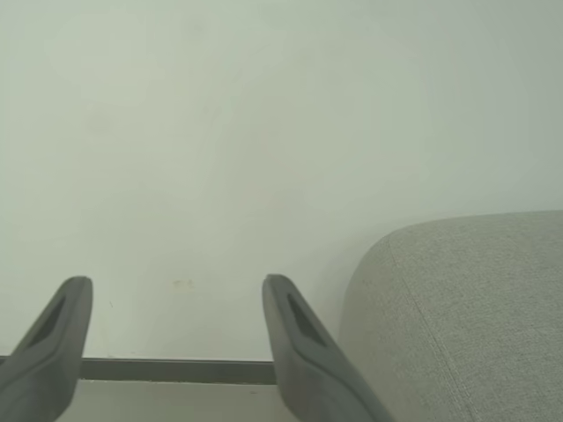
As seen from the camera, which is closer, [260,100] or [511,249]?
[511,249]

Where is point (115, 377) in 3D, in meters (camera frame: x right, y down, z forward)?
(-0.299, 0.302, 0.724)

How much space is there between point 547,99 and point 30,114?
2.031ft

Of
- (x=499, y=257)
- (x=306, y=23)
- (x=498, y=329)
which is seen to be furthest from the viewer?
(x=306, y=23)

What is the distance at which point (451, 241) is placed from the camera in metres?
0.459

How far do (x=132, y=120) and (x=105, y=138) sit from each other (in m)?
0.047

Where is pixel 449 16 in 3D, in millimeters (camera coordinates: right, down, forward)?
(170, -199, 518)

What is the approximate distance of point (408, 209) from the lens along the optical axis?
60.2cm

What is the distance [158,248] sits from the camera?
62.6cm

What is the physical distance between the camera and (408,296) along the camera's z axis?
407mm

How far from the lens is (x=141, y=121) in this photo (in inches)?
21.80

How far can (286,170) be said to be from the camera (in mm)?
580

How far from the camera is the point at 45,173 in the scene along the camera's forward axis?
57.8 centimetres

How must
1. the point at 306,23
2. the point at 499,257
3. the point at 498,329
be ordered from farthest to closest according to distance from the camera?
the point at 306,23 > the point at 499,257 > the point at 498,329

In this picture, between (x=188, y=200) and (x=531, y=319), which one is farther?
(x=188, y=200)

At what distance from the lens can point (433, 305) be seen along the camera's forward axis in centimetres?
37.9

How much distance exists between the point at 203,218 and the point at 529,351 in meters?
0.413

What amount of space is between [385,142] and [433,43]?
0.363 feet

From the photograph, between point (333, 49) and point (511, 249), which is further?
point (333, 49)

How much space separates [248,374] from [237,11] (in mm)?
542

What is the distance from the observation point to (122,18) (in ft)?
1.668

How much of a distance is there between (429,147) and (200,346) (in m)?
0.447

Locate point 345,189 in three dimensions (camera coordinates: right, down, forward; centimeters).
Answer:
(8.0, -2.6, 59.1)
